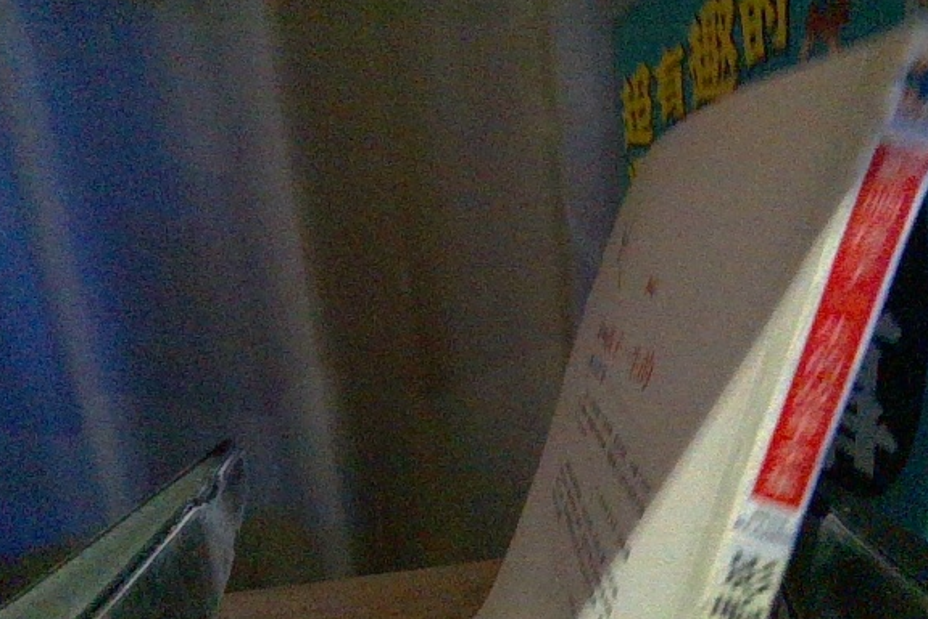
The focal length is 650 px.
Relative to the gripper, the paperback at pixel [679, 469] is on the right.
